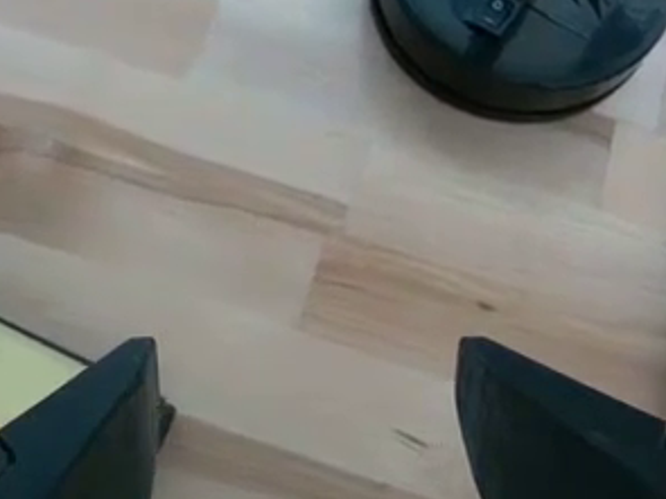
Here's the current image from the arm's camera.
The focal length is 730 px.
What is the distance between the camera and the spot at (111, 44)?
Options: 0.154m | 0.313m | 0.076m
0.313m
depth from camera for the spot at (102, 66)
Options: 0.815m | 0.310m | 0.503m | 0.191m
0.310m
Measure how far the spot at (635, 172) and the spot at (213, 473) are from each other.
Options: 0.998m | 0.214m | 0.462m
0.214m
